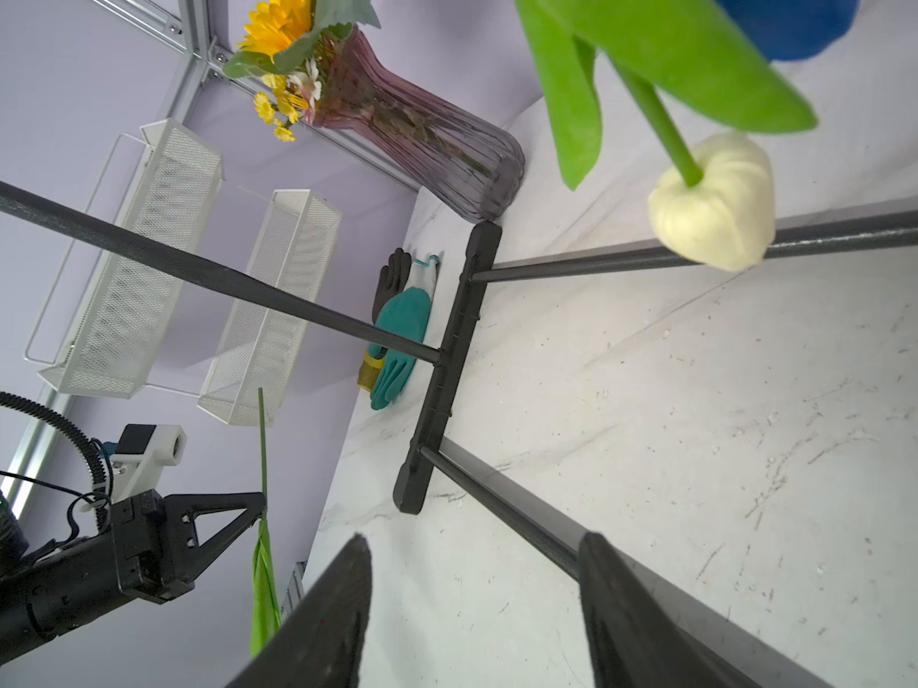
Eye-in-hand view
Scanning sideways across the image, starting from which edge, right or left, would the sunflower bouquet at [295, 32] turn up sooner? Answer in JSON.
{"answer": "left"}
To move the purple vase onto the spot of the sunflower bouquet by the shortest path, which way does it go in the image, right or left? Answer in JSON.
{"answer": "left"}
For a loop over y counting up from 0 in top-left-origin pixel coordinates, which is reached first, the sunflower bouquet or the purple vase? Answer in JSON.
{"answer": "the sunflower bouquet"}
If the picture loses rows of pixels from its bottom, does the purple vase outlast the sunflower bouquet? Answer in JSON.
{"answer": "no"}
